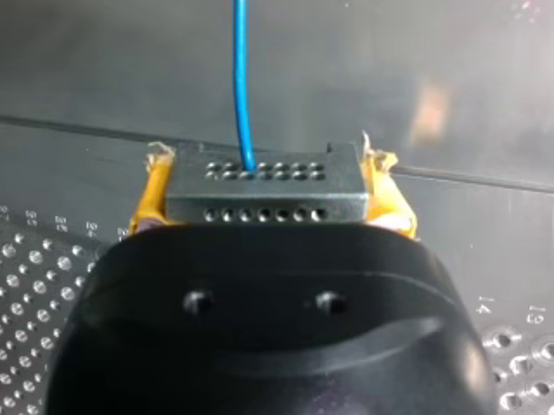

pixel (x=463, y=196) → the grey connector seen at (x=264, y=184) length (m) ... 0.121
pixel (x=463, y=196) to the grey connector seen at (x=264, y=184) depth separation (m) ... 0.092
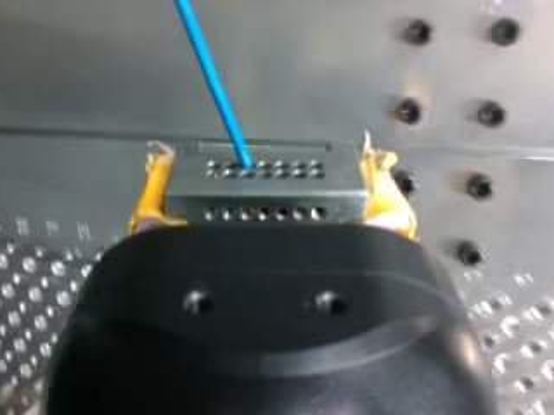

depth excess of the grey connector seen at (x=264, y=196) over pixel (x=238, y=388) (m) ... 0.055
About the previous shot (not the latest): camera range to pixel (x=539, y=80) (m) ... 0.195
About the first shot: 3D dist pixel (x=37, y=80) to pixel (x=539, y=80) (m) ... 0.225
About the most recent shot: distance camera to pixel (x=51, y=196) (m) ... 0.278
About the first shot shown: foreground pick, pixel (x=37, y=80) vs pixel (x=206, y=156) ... pixel (x=206, y=156)
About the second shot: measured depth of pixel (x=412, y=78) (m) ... 0.213
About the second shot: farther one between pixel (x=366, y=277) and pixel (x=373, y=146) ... pixel (x=373, y=146)
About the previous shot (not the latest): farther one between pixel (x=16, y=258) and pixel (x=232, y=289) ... pixel (x=16, y=258)
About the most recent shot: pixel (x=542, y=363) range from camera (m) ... 0.243
